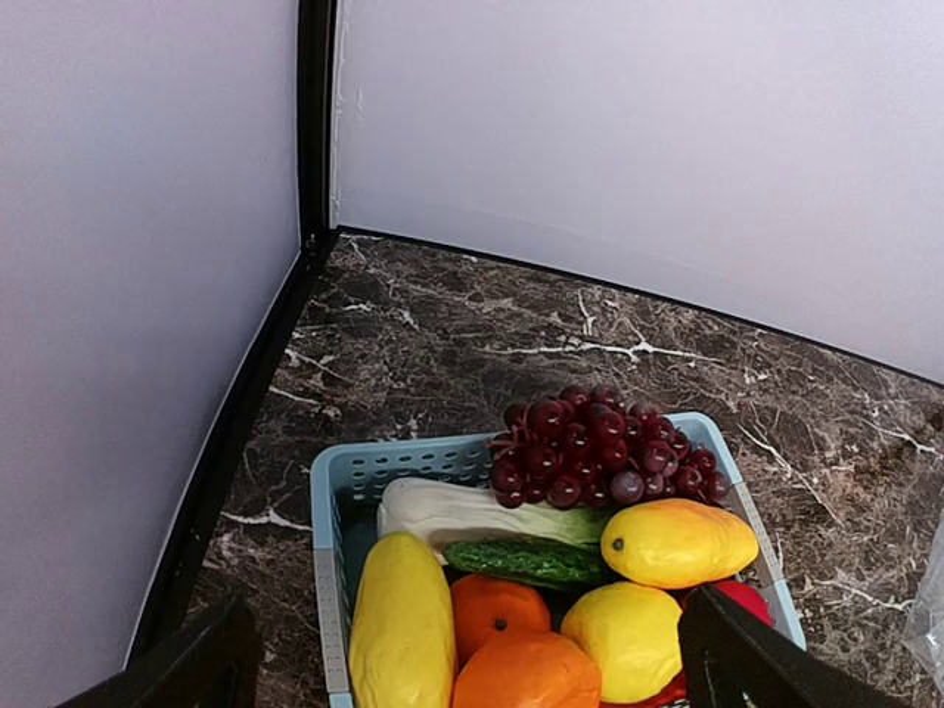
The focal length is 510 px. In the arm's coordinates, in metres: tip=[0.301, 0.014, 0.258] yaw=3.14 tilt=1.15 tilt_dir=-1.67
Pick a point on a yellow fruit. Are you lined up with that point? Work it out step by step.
Yellow fruit: at (401, 633)
Spot straight below the gripper: (410, 680)
Offset right in the picture ≈ -0.005 m
Offset up in the picture ≈ 0.023 m
Picture right, in the arm's axes = (cos(yaw), sin(yaw)) = (cos(3.14), sin(3.14)) = (-1.000, 0.002)
Picture up, in the arm's axes = (-sin(yaw), cos(yaw)) = (-0.002, -1.000)
Move = offset right · picture right + offset up · picture up = -0.005 · (-1.000, 0.002) + 0.023 · (-0.002, -1.000) = (0.005, -0.023) m
Target = tip + move = (0.301, 0.014) + (0.005, -0.023) = (0.306, -0.009) m
Distance to move = √(0.005² + (-0.023)²) = 0.024 m
Lined up (within 0.02 m)? 0.024 ≥ 0.02, so no
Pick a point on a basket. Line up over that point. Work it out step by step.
Basket: at (351, 475)
Spot straight below the gripper: (410, 680)
Offset right in the picture ≈ -0.038 m
Offset up in the picture ≈ 0.131 m
Picture right, in the arm's axes = (cos(yaw), sin(yaw)) = (cos(3.14), sin(3.14)) = (-1.000, 0.002)
Picture up, in the arm's axes = (-sin(yaw), cos(yaw)) = (-0.002, -1.000)
Move = offset right · picture right + offset up · picture up = -0.038 · (-1.000, 0.002) + 0.131 · (-0.002, -1.000) = (0.038, -0.131) m
Target = tip + move = (0.301, 0.014) + (0.038, -0.131) = (0.339, -0.117) m
Distance to move = √(0.038² + (-0.131)²) = 0.136 m
Lined up already (within 0.02 m)? 0.136 ≥ 0.02, so no
